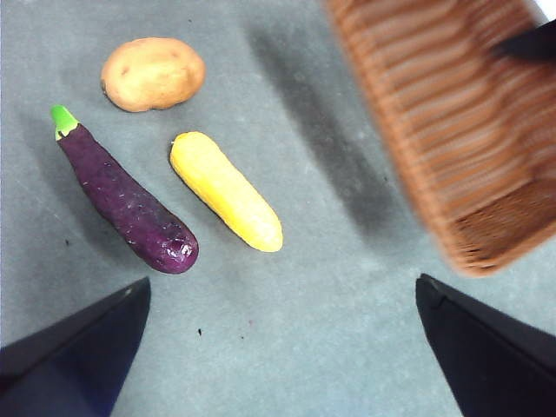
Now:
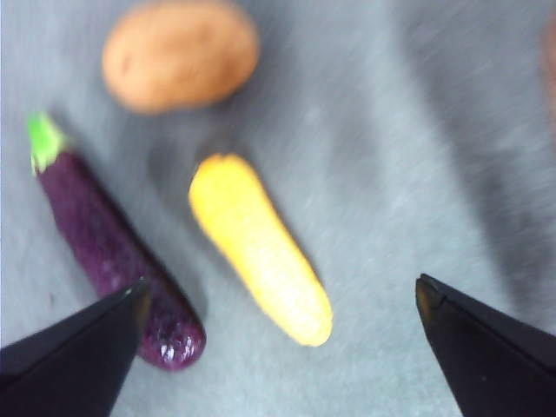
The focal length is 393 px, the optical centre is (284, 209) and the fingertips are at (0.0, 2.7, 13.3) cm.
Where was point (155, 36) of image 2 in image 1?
[145, 53]
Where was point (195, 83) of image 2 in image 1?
[170, 84]
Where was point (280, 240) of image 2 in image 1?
[240, 178]
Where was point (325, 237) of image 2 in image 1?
[264, 192]
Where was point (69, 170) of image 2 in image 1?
[87, 135]
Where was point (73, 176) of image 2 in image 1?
[90, 139]
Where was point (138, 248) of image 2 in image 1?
[140, 188]
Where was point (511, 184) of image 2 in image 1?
[371, 157]
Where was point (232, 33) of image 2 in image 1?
[191, 56]
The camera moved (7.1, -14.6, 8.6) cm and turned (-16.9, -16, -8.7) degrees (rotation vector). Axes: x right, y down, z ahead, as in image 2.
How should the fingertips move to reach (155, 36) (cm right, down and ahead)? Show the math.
Same point in image 1: (145, 53)
Lens distortion: small
Corrected for the turn = (145, 53) rotated by (16.9, 16, 8.7) degrees = (283, -105)
Disparity in y = -105 - 36 = -141 px
Pixels from centre = -105 - 209 = -314 px
Depth = (focal length * move down - pixels from centre * move ahead) / disparity = (393 * (-14.6) - (-314) * 8.6) / (-141) = (-5737.8 - (-2700.4)) / (-141) = -3037.4 / (-141) = 21.5 cm
Right of the camera = (x - centre x) * depth / focal length = (155 - 284) * 21.5 / 393 = -7.1 cm
Down from the camera = (y - centre y) * depth / focal length = (36 - 209) * 21.5 / 393 = -9.5 cm
From the fingertips = (right, down, depth) - fingertips = (-7.1, -9.5, 21.5) - (0.0, 2.7, 13.3) = (-7.1, -12.2, 8.2) cm
Between the fingers? no
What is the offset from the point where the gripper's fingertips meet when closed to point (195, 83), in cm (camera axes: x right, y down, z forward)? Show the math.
Same point in image 1: (170, 84)
Lens distortion: small
Corrected for the turn = (170, 84) rotated by (16.9, 16, 8.7) degrees = (306, -64)
Disparity in y = -64 - 83 = -147 px
Pixels from centre = -64 - 209 = -273 px
Depth = (focal length * move down - pixels from centre * move ahead) / disparity = (393 * (-14.6) - (-273) * 8.6) / (-147) = (-5737.8 - (-2347.8)) / (-147) = -3390 / (-147) = 23.1 cm
Right of the camera = (x - centre x) * depth / focal length = (195 - 284) * 23.1 / 393 = -5.2 cm
Down from the camera = (y - centre y) * depth / focal length = (83 - 209) * 23.1 / 393 = -7.4 cm
From the fingertips = (right, down, depth) - fingertips = (-5.2, -7.4, 23.1) - (0.0, 2.7, 13.3) = (-5.2, -10.1, 9.8) cm
Between the fingers? no
